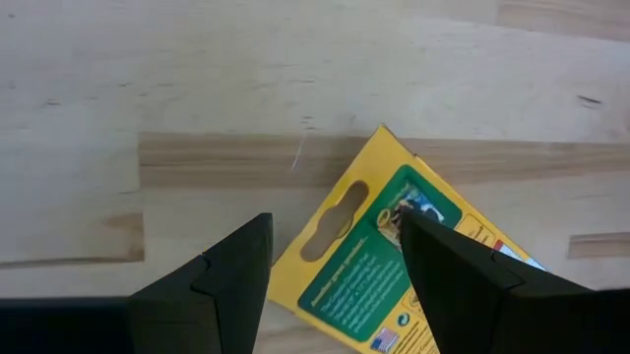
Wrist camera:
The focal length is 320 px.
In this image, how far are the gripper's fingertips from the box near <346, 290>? 2.4 centimetres
